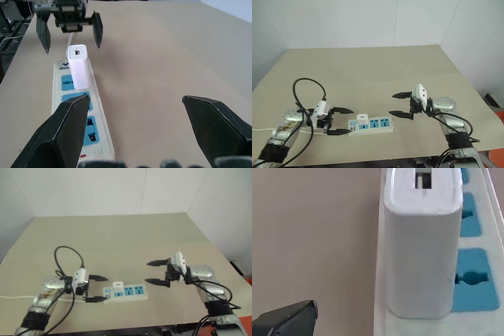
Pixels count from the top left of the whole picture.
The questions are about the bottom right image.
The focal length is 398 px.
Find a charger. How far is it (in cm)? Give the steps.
Position in the image: (422, 236)
Edge pixels: (384, 233), (459, 233)
Apparent size = 459 - 384 = 75 px
True size: about 2.1 cm
Depth = focal length * true size / apparent size = 398 * 2.1 / 75 = 11.1 cm
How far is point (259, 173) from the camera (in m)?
0.256
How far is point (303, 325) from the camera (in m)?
0.093
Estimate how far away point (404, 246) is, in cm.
11.4
